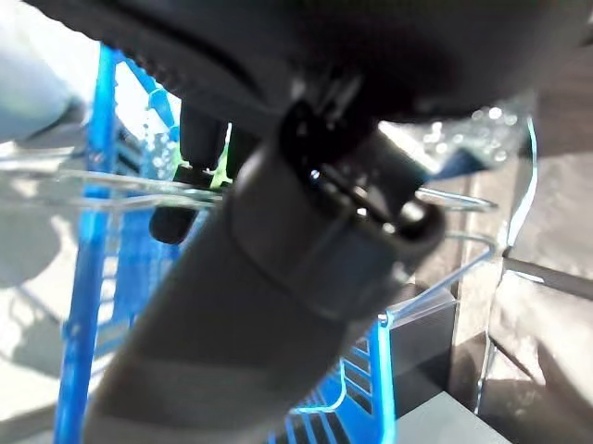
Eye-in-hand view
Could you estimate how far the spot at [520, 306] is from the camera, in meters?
0.755 meters
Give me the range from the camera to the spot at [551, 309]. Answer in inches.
28.0 inches
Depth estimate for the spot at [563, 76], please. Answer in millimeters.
558 millimeters
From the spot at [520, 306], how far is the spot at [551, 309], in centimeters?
6.8 centimeters
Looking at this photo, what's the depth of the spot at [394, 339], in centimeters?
62.4 centimeters
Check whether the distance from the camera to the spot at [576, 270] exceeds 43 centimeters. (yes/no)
yes
